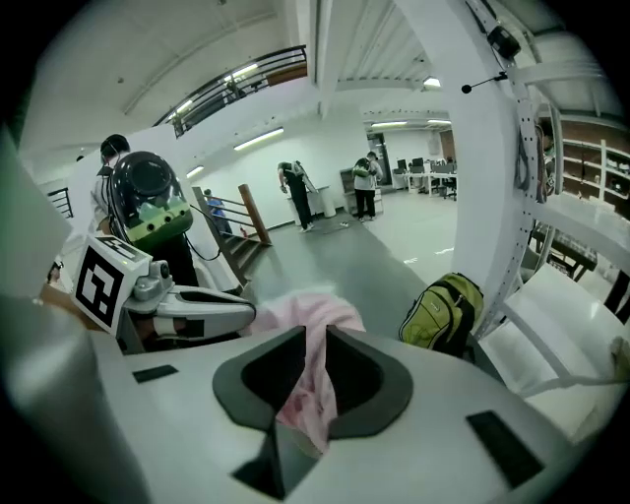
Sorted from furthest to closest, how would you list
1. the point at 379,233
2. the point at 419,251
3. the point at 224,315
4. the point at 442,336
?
1. the point at 379,233
2. the point at 419,251
3. the point at 442,336
4. the point at 224,315

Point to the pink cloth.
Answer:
(307,393)

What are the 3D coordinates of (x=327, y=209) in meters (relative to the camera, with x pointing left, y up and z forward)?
(-0.245, 1.042, 3.409)

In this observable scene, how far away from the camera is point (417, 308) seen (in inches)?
22.97

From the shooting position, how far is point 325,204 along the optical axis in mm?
3352

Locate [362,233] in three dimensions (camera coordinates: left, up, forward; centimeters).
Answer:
(-69.6, 29.9, 219.4)

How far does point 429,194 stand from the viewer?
12.592 feet

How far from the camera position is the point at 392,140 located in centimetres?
402.9

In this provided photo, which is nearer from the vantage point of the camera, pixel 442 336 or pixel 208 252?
pixel 442 336

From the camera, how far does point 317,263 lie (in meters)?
1.772

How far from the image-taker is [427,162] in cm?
351.1

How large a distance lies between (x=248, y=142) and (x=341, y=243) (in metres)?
2.944

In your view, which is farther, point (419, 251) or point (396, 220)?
point (396, 220)

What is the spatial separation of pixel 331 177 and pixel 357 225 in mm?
1739

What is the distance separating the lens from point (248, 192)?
2.460 metres

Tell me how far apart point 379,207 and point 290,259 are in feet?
8.969

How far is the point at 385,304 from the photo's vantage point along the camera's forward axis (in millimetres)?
975

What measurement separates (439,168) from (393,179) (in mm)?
1920
